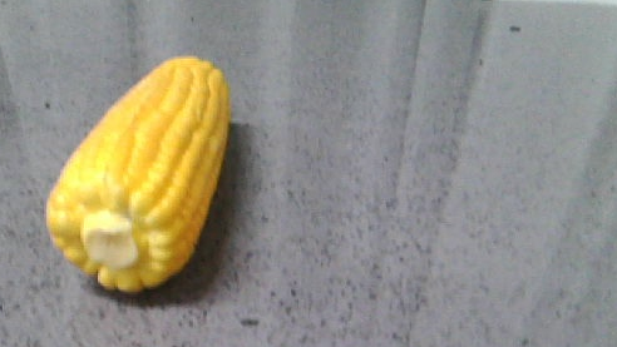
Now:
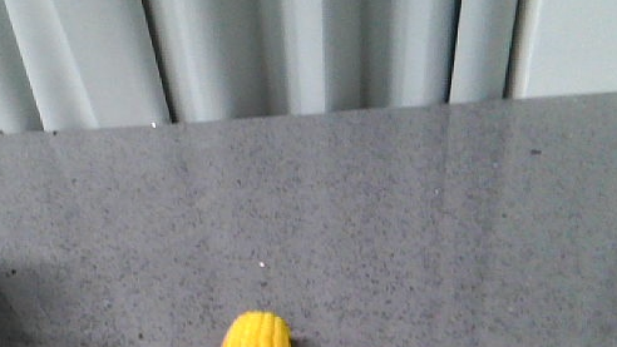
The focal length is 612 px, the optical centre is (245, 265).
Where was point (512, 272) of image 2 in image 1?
[488, 97]
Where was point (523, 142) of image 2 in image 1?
[503, 23]
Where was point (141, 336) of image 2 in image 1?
[47, 106]
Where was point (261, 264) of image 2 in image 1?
hidden
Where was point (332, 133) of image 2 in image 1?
[301, 1]
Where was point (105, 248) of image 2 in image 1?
[24, 46]
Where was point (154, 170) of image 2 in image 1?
[98, 4]
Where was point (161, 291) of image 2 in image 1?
[82, 79]
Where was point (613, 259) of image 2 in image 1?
[598, 98]
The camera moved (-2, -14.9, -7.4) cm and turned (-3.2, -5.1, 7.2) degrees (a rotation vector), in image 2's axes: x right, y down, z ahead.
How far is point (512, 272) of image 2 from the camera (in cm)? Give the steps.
Match in image 1: (488, 97)
Lens distortion: small
Corrected for the turn = (488, 97) rotated by (3.2, 5.1, -7.2) degrees = (532, 18)
Shift in y = 18 - 272 = -254 px
Pixels from centre = 18 - 265 = -247 px
Depth = (focal length * move down - pixels from centre * move ahead) / shift = (612 * (-14.9) - (-247) * (-7.4)) / (-254) = (-9118.8 - 1827.8) / (-254) = -10946.6 / (-254) = 43.1 cm
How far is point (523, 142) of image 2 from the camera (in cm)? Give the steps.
Match in image 1: (503, 23)
Lens distortion: small
Corrected for the turn = (503, 23) rotated by (3.2, 5.1, -7.2) degrees = (540, -65)
Shift in y = -65 - 142 = -207 px
Pixels from centre = -65 - 265 = -330 px
Depth = (focal length * move down - pixels from centre * move ahead) / shift = (612 * (-14.9) - (-330) * (-7.4)) / (-207) = (-9118.8 - 2442) / (-207) = -11560.8 / (-207) = 55.8 cm
